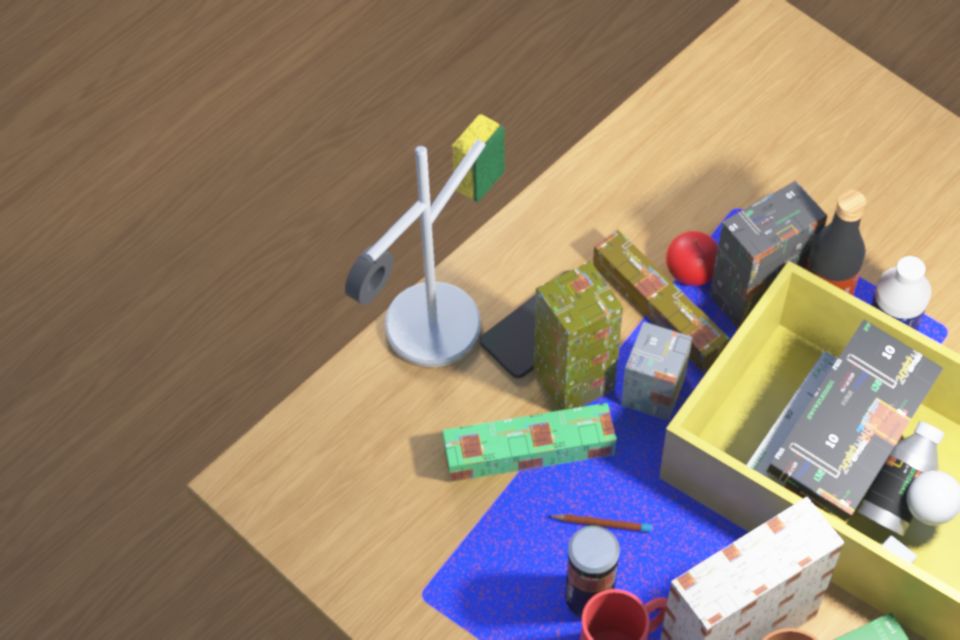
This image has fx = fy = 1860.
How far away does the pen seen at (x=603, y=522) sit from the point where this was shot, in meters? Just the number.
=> 2.07
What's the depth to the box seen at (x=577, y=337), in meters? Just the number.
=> 2.00
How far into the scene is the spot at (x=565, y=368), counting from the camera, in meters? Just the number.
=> 2.05
